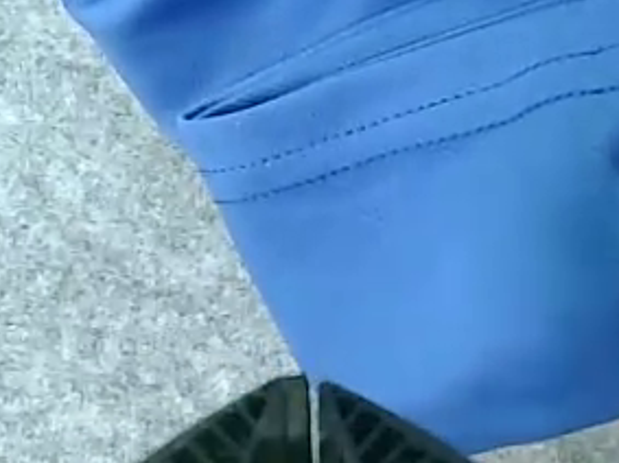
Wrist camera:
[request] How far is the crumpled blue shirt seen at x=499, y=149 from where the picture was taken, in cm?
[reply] About 17.3 cm.
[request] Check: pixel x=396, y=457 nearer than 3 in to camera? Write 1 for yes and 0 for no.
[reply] 0
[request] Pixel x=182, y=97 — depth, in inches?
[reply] Its depth is about 8.3 in.
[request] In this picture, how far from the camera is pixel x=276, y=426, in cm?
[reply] Estimated at 12.2 cm.
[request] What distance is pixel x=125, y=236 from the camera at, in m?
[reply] Close to 0.248 m.
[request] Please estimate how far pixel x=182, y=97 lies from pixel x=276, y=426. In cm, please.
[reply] 10.5 cm or so.
